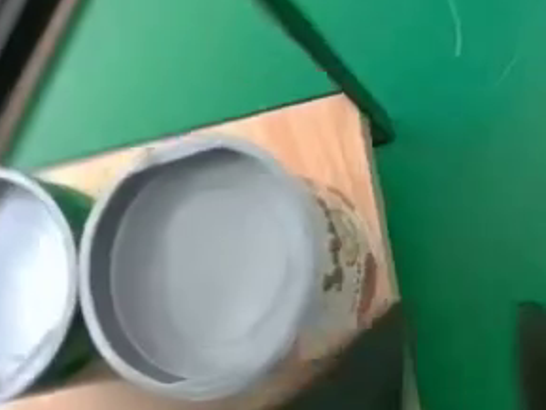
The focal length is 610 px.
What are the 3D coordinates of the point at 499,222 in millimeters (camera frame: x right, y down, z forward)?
(86, 6, 223)

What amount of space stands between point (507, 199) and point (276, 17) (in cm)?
12.8

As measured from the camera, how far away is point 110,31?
31.4 centimetres

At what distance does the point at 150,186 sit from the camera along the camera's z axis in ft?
0.54

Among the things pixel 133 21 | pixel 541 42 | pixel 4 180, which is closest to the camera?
pixel 4 180

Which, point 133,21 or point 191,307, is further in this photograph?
point 133,21

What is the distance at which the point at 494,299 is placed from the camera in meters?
0.22

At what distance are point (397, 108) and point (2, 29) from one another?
0.20 meters

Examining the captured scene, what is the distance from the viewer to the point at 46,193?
174 millimetres

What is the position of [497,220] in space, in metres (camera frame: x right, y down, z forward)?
(0.086, 0.006, 0.224)

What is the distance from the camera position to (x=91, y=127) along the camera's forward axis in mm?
309

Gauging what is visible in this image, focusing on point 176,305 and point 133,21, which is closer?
point 176,305

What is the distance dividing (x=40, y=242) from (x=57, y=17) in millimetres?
181

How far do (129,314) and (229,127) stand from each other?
0.286ft

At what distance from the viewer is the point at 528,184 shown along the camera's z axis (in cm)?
22.1

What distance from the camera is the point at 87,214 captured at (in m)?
0.18

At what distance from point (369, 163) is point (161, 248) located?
0.08 metres

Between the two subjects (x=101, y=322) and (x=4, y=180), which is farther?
(x=4, y=180)

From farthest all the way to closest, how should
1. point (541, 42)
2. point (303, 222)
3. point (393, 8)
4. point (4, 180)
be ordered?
point (393, 8)
point (541, 42)
point (4, 180)
point (303, 222)

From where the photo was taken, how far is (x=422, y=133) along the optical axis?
24.1 cm

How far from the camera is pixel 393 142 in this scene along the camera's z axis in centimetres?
24.6

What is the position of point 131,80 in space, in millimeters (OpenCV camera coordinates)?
(-63, -57, 304)

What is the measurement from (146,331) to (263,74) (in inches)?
5.83
